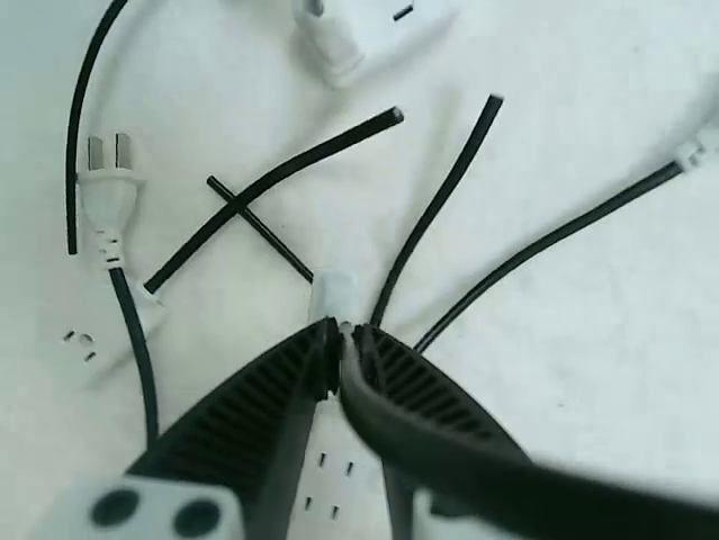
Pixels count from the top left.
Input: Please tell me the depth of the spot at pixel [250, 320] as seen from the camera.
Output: 0.215 m.
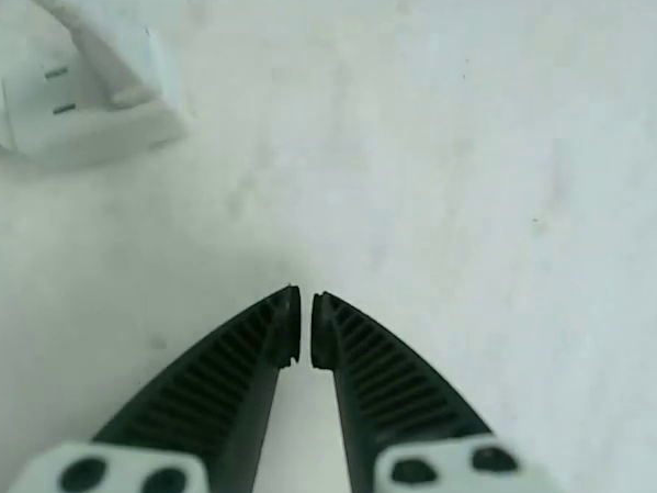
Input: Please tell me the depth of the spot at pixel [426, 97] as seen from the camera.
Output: 0.156 m.
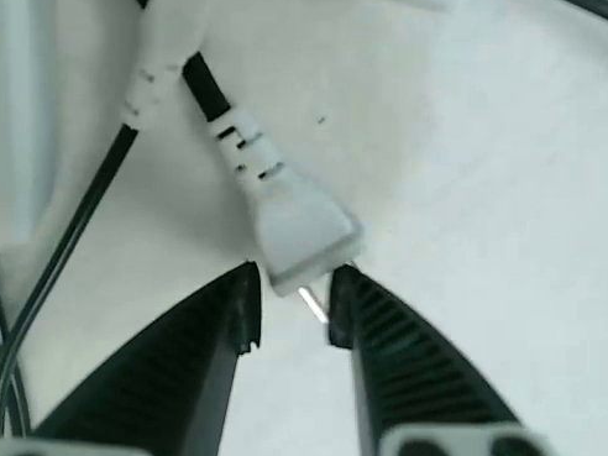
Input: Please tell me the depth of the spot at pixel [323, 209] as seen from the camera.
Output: 0.117 m.
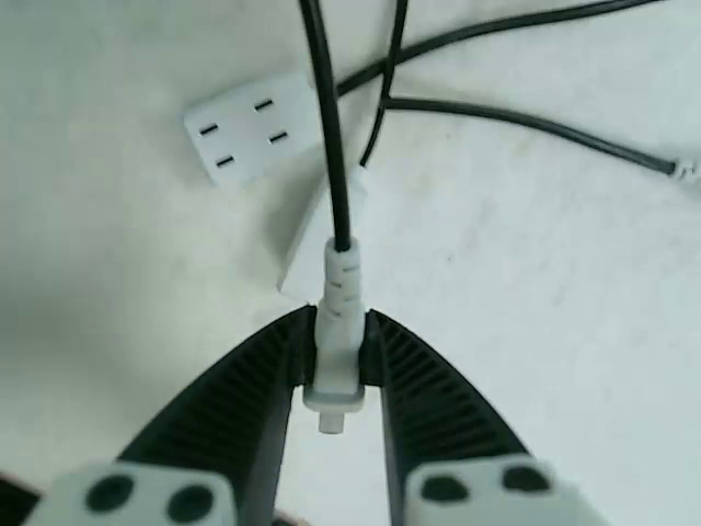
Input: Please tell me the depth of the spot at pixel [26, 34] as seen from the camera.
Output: 0.180 m.
